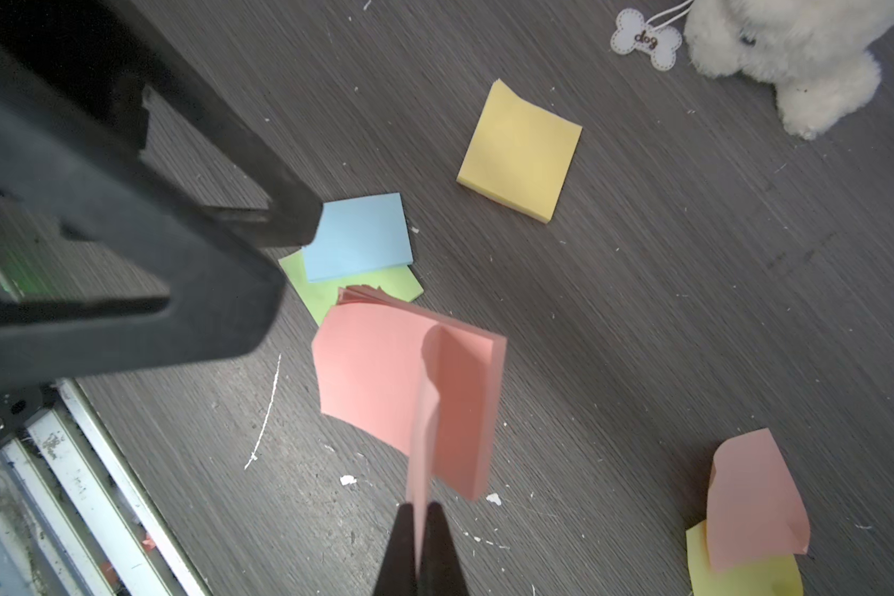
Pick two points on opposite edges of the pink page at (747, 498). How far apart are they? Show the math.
Physical span ~ 6.5 cm
Edge pixels: (707, 507), (796, 488)
Span in pixels = sqrt((796 - 707)**2 + (507 - 488)**2) = 91 px
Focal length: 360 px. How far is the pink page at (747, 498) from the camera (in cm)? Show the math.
Distance = focal length * physical span / span in pixels = 360 * 6.5 / 91 = 25.7 cm
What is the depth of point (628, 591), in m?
0.251
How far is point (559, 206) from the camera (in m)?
0.275
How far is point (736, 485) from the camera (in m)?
0.246
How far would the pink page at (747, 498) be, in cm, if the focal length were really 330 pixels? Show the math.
Distance = focal length * physical span / span in pixels = 330 * 6.5 / 91 = 23.6 cm
